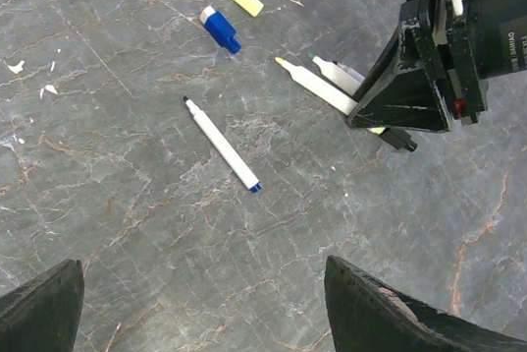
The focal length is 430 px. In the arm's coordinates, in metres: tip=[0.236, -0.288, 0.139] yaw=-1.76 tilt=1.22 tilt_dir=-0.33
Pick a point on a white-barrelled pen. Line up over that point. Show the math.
White-barrelled pen: pixel (206, 125)
Where the gripper would land: (133, 306)
Gap right in the picture ≈ 0.046 m
Gap up in the picture ≈ 0.129 m
Picture right, in the arm's axes = (cos(yaw), sin(yaw)) = (cos(-1.76), sin(-1.76)) = (-0.188, -0.982)
Picture up, in the arm's axes = (-sin(yaw), cos(yaw)) = (0.982, -0.188)
Move = gap right × picture right + gap up × picture up = 0.046 × (-0.188, -0.982) + 0.129 × (0.982, -0.188) = (0.118, -0.069) m
Goal = tip + move = (0.236, -0.288) + (0.118, -0.069) = (0.354, -0.357) m
Length of the move = √(0.118² + (-0.069)²) = 0.137 m
Already lined up (within 0.02 m)? 0.137 ≥ 0.02, so no
